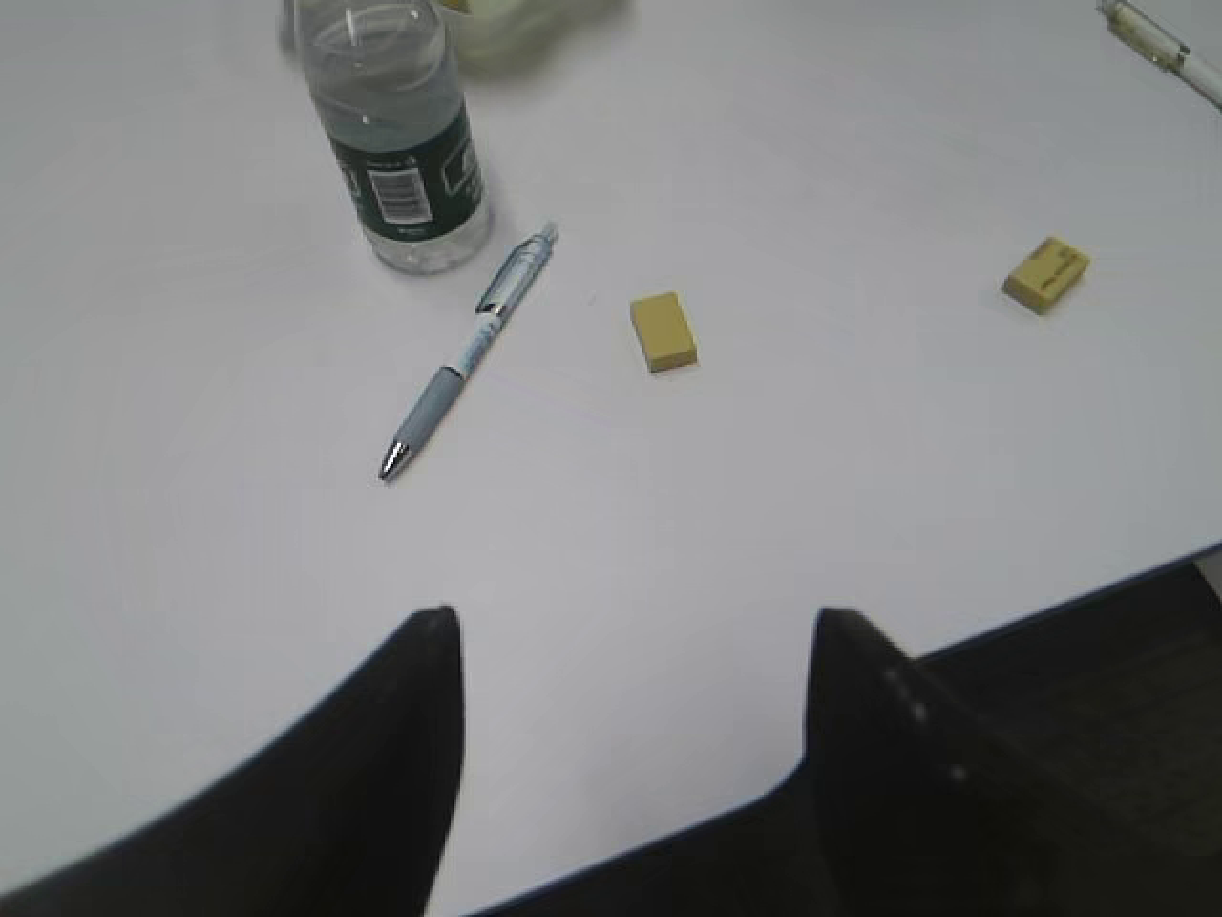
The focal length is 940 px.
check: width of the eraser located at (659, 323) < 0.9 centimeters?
no
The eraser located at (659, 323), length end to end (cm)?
3 centimeters
